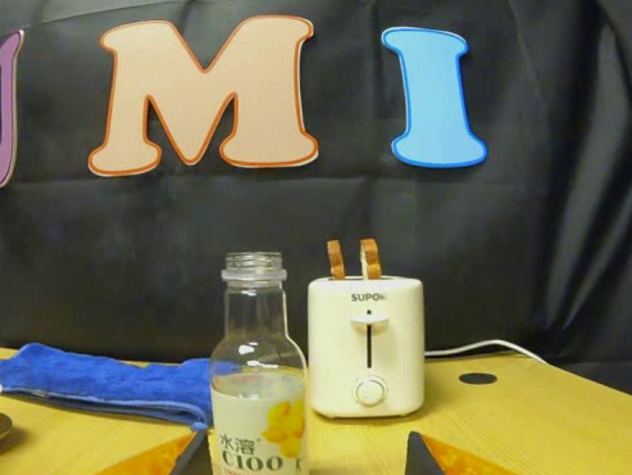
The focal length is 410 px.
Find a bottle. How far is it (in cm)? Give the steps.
Location: (259, 367)
Edges: (211, 386), (306, 383)
Apparent size = √((306 - 211)² + (386 - 383)²) = 95 px
Actual size ≈ 6.1 cm
Depth = focal length · actual size / apparent size = 410 · 6.1 / 95 = 26.3 cm
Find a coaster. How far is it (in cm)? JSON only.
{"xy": [3, 425], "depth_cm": 29.0}
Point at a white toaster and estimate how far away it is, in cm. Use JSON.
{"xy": [367, 339], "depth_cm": 42.9}
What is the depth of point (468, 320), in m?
0.68
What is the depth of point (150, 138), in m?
0.62
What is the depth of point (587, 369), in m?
0.67
